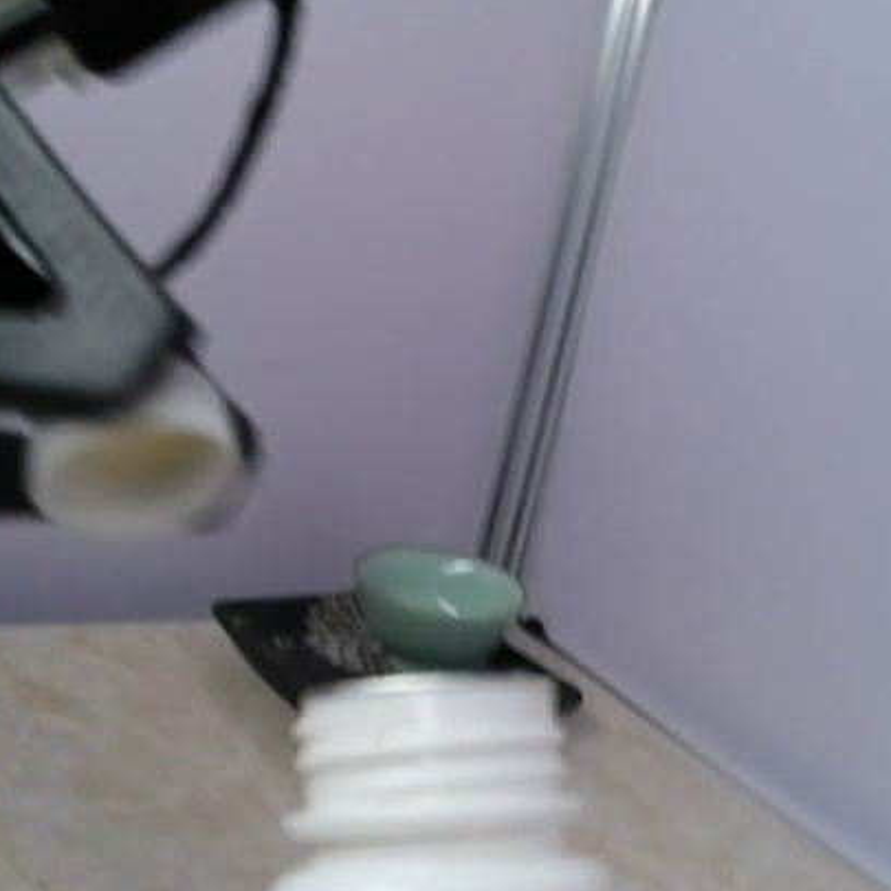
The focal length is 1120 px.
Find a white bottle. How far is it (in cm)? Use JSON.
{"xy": [434, 817], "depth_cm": 8.2}
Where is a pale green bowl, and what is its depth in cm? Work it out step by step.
Pixel: (441, 608)
Edges: (361, 608), (520, 608)
Apparent span = 520 - 361 = 159 px
Real span ≈ 10.6 cm
Depth = focal length · real span / apparent span = 1120 · 10.6 / 159 = 74.7 cm
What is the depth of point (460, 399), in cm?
92.3
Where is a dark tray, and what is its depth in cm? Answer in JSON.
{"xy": [302, 643], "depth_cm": 75.7}
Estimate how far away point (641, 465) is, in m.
0.860
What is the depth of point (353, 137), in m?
0.792
